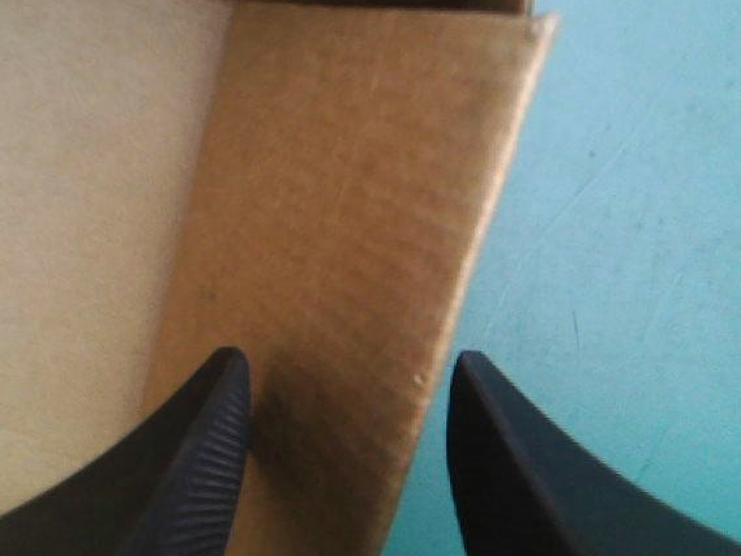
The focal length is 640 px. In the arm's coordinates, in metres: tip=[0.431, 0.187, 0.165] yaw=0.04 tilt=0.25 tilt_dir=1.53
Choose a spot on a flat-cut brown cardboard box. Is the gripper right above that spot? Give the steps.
Flat-cut brown cardboard box: at (105, 247)
Where the gripper would land: (350, 396)
Offset right in the picture ≈ -0.070 m
Offset up in the picture ≈ 0.017 m
Picture right, in the arm's axes = (cos(yaw), sin(yaw)) = (cos(0.04), sin(0.04)) = (0.999, 0.040)
Picture up, in the arm's axes = (-sin(yaw), cos(yaw)) = (-0.040, 0.999)
Move = offset right × picture right + offset up × picture up = -0.070 × (0.999, 0.040) + 0.017 × (-0.040, 0.999) = (-0.071, 0.014) m
Target = tip + move = (0.431, 0.187) + (-0.071, 0.014) = (0.360, 0.201) m
Length of the move = √((-0.071)² + 0.014²) = 0.072 m
Lined up (within 0.02 m)? 0.072 ≥ 0.02, so no
